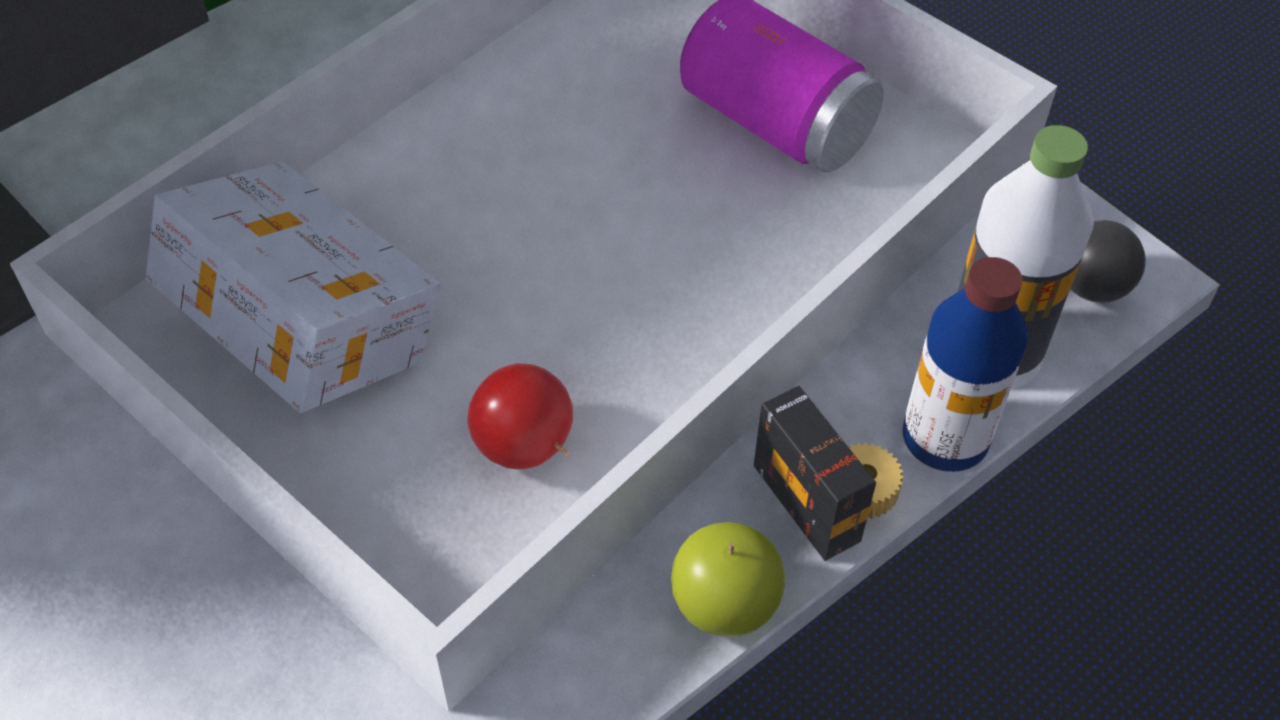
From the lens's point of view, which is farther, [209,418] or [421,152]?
[421,152]

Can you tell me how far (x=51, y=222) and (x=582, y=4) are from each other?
0.447m

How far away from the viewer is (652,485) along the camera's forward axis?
90.1 cm

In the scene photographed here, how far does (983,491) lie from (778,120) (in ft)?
3.574

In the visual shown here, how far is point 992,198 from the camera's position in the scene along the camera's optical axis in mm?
903

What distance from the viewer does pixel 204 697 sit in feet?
2.828

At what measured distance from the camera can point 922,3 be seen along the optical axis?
8.641ft

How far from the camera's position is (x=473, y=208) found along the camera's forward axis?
1086 mm

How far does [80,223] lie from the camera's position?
978 millimetres

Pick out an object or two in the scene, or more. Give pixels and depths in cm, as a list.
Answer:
- box (290, 283): 91.9 cm
- bottle (967, 369): 87.3 cm

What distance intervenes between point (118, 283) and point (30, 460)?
0.458ft

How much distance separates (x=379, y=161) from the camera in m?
1.113

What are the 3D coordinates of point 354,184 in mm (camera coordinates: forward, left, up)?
(1099, 210, 129)

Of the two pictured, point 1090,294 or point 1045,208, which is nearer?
point 1045,208

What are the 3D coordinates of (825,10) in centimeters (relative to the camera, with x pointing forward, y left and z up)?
(116.8, -14.5, 27.3)

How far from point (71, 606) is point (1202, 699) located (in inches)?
56.73

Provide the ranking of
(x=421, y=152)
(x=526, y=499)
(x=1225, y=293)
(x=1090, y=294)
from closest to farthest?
(x=526, y=499) < (x=1090, y=294) < (x=421, y=152) < (x=1225, y=293)

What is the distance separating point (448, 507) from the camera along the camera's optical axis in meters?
0.936
